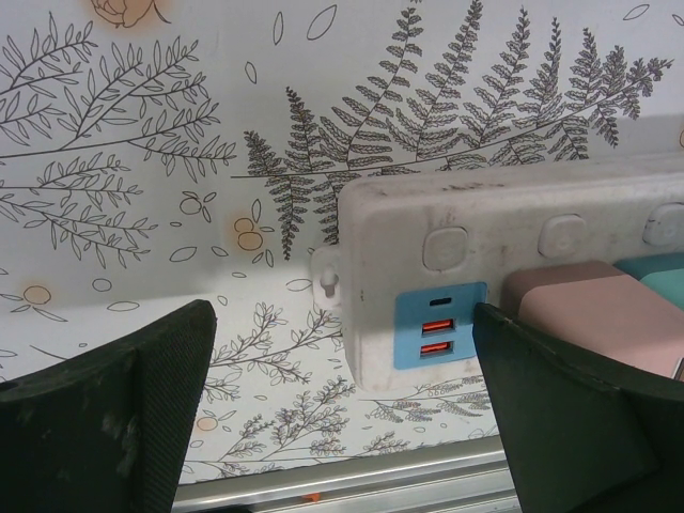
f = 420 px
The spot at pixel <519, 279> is 3.6 centimetres above the work surface.
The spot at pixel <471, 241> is 3.1 centimetres above the work surface.
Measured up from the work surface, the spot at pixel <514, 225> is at 3.1 centimetres.
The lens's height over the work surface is 14.5 centimetres.
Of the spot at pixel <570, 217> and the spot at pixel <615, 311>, the spot at pixel <570, 217> is lower.
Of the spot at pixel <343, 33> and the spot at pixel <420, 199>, the spot at pixel <420, 199> is higher.
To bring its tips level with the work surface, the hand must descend 2.3 centimetres.
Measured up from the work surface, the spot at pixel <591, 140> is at 0.0 centimetres.
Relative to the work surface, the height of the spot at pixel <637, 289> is 5.5 centimetres.
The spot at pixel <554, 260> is 3.1 centimetres above the work surface.
